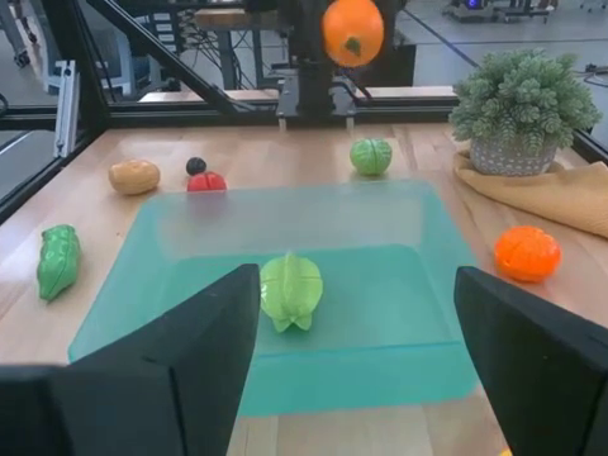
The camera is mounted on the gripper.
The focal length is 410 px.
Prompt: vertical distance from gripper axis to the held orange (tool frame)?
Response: up by 8.8 centimetres

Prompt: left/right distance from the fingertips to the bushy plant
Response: right by 19.5 centimetres

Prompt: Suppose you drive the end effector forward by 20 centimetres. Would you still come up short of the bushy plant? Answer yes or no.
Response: yes

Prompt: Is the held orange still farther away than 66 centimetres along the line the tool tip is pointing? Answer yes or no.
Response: no

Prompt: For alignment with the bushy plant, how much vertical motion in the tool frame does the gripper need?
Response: up by 2.2 centimetres

